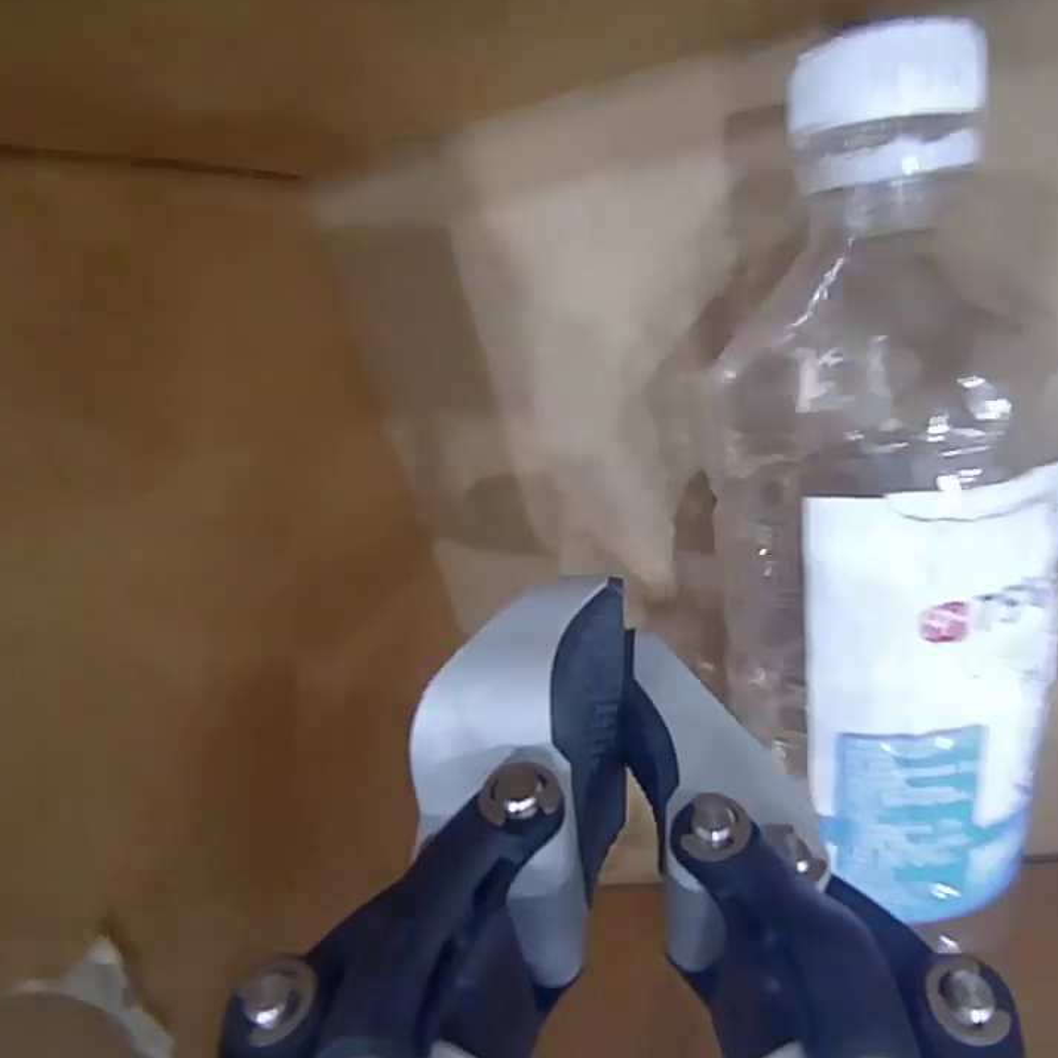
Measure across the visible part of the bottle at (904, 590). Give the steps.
True size: about 15.7 cm
Endpoints: (866, 26), (927, 919)
Size in pixels = sqrt((927 - 866)^2 + (919 - 26)^2) = 895 px
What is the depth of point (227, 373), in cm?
12.7
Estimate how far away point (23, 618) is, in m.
0.087
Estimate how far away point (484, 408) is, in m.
0.175
